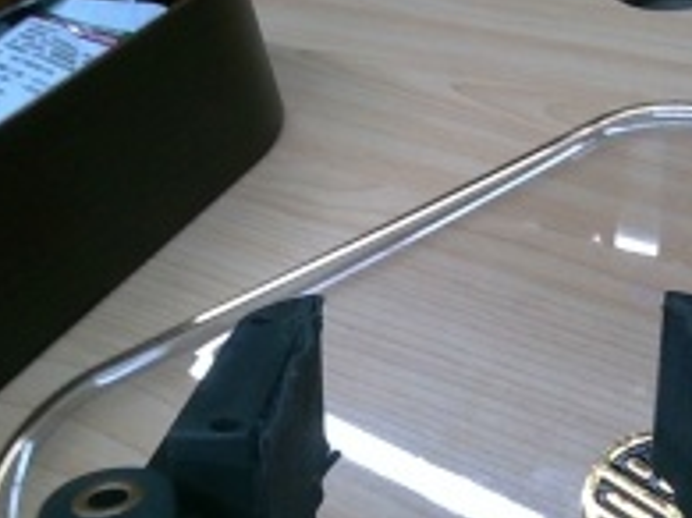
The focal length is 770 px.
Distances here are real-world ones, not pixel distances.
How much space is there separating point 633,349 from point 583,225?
4.9cm

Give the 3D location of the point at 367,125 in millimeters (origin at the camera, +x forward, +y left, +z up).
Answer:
(286, -9, 48)

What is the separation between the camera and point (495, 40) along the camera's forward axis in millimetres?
312

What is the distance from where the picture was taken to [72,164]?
0.723ft

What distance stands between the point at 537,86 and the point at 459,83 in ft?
0.098

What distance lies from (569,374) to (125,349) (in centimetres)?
12.5

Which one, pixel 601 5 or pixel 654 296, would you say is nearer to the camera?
pixel 654 296

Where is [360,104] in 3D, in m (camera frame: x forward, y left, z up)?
(0.297, -0.006, 0.058)

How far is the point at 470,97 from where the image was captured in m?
0.287

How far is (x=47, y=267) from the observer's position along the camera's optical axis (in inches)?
8.85

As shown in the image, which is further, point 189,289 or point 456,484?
point 189,289

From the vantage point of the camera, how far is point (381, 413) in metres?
0.194

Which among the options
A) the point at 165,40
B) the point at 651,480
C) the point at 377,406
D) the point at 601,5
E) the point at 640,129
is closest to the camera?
the point at 651,480

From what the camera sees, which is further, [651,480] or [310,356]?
[651,480]

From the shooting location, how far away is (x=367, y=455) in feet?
0.610

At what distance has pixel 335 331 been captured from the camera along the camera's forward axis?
21.7 centimetres

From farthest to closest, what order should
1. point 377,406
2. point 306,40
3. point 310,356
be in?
point 306,40, point 377,406, point 310,356

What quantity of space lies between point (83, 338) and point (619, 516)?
0.164m

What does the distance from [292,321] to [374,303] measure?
126 mm

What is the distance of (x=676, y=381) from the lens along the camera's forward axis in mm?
91

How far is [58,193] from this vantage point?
0.722ft

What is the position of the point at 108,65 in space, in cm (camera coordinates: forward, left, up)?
(22.0, 6.4, 5.2)

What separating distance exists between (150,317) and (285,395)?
164 mm
